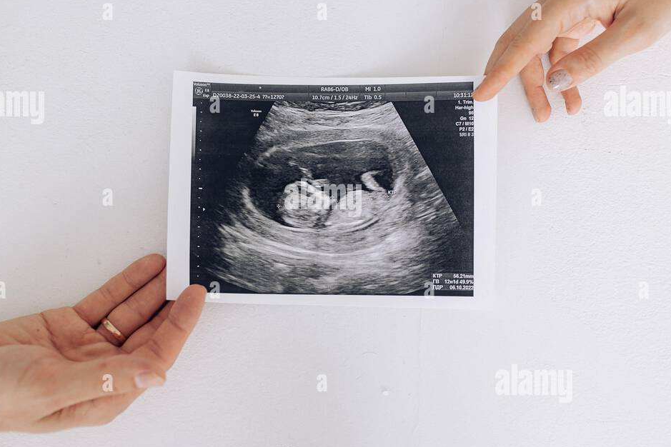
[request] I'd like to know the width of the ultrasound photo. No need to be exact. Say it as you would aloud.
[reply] seven inches
